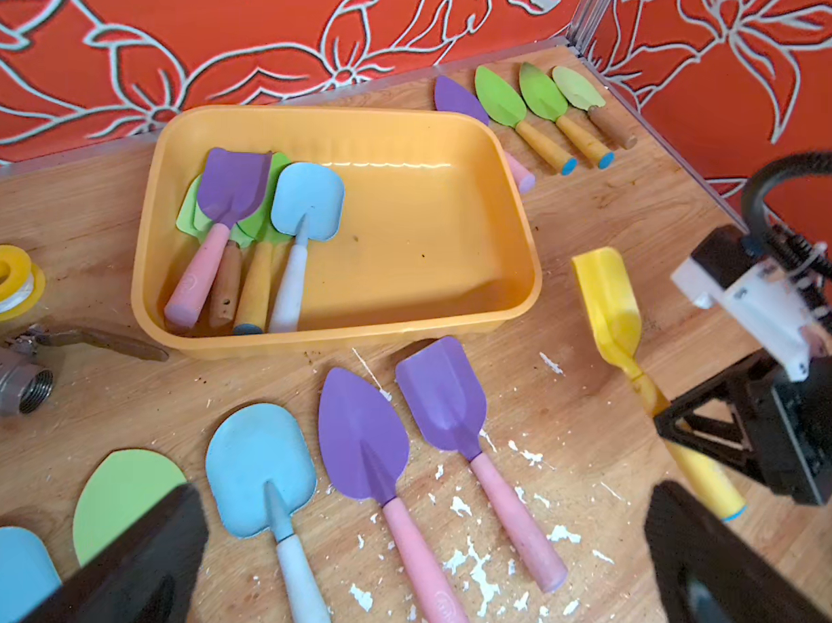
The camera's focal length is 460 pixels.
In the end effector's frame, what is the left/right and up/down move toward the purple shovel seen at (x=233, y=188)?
19.4 centimeters left / 7.4 centimeters down

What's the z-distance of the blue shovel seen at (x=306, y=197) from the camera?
49.5 centimeters

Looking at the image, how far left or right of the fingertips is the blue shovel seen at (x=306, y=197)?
12.6 centimeters left

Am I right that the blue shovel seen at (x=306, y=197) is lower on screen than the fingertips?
no

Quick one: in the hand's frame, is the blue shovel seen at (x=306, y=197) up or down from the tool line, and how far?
9.1 centimeters down

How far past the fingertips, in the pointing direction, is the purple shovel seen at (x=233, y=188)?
38.3 centimeters

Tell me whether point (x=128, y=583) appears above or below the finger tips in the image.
below

